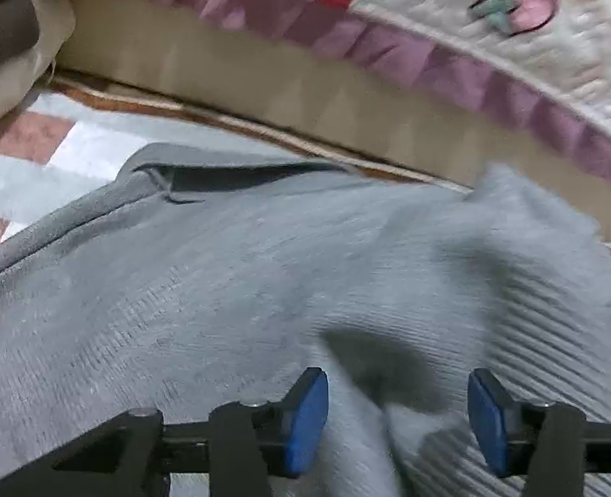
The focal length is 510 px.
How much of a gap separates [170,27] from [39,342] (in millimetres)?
299

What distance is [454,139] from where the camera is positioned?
47.6 centimetres

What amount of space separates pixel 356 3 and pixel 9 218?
311 mm

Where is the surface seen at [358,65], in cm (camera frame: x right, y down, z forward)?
(4.3, -16.2, 43.1)

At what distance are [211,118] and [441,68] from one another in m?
0.21

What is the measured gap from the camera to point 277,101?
1.511 feet

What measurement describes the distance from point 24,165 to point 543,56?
1.457ft

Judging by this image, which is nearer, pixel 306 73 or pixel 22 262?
pixel 22 262

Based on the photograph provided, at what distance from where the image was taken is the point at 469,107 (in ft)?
1.44

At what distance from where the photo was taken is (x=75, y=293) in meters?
0.26

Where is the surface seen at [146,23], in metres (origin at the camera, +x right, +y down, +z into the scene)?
(-0.148, -0.198, 0.408)

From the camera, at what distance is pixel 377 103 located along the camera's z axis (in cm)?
45.7

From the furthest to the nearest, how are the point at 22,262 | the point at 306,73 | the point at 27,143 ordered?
the point at 306,73 > the point at 27,143 > the point at 22,262

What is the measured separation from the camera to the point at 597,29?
1.232 ft

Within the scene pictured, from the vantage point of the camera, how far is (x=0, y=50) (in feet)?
1.01

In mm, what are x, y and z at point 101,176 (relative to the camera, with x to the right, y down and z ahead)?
(-155, -54, 360)

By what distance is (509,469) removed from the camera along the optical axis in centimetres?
9.4

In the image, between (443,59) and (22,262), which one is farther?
(443,59)

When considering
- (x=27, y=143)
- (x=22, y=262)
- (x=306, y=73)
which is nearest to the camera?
(x=22, y=262)

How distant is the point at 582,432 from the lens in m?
0.08

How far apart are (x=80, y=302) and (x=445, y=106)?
0.36m

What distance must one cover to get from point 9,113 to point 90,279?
0.717ft
